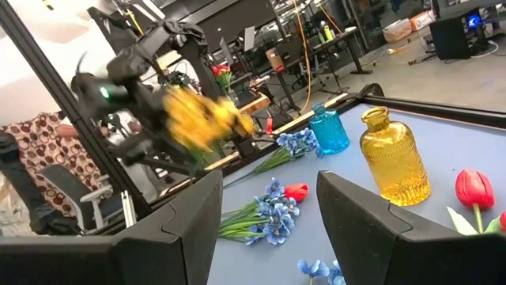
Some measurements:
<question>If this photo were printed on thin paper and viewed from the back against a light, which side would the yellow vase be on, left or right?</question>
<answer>left</answer>
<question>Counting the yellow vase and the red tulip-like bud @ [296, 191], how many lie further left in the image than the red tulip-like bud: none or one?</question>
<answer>none</answer>
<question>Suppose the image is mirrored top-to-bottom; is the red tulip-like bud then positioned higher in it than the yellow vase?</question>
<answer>yes</answer>
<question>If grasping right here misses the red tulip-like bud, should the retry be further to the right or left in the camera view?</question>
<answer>right</answer>
